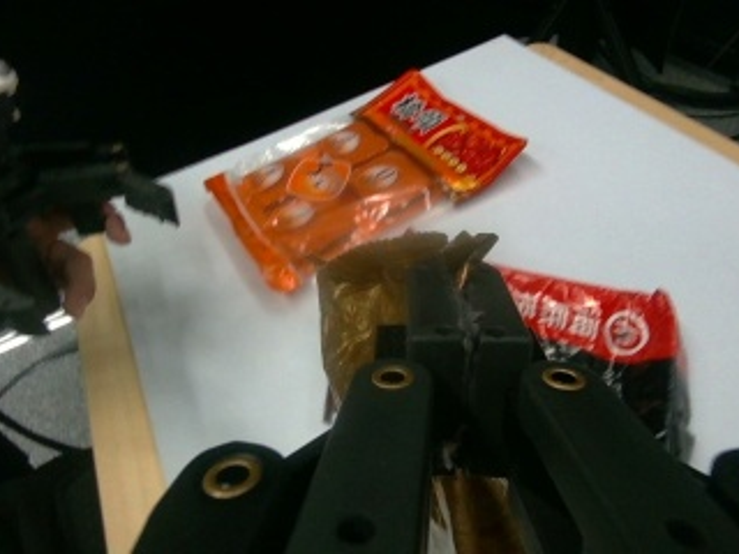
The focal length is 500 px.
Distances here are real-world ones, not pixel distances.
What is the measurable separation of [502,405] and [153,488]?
30.9 cm

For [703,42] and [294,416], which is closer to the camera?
[294,416]

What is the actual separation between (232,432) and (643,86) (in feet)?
5.008

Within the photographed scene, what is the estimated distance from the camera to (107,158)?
31.8 cm

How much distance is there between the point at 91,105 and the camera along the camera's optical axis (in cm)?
99.0

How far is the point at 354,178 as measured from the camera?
444mm

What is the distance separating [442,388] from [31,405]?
4.485 ft

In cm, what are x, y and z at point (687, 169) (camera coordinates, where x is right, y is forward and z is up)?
(26.9, 40.8, 9.1)

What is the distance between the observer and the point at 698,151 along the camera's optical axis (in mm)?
420

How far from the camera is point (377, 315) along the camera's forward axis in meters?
0.117

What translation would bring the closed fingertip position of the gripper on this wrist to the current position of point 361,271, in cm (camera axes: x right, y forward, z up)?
(-1.7, 2.4, 0.8)

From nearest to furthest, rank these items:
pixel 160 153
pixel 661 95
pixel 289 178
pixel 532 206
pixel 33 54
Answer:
pixel 532 206
pixel 289 178
pixel 33 54
pixel 160 153
pixel 661 95

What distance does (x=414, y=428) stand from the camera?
62 mm

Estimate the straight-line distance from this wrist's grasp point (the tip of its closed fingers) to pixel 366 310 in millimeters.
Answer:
19

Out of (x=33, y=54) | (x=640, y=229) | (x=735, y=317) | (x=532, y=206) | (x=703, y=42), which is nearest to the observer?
(x=735, y=317)

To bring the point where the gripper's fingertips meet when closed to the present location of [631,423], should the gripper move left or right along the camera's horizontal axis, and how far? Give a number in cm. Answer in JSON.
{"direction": "right", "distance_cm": 1.7}

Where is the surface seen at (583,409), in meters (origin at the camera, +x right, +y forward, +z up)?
(0.028, 0.064, -0.017)

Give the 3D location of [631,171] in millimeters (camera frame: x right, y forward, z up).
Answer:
(225, 417, 90)

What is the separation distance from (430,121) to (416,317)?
446 mm

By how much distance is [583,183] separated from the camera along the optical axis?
41.8 cm

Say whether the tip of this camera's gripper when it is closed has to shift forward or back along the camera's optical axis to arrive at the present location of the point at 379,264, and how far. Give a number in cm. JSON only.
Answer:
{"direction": "forward", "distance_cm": 2.4}

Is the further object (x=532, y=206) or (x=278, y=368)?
(x=532, y=206)

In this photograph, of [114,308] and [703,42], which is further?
[703,42]

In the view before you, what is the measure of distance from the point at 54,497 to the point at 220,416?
0.175 m

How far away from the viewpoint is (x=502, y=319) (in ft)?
0.270

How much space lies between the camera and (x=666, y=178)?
1.329ft

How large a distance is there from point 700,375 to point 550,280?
0.107 metres
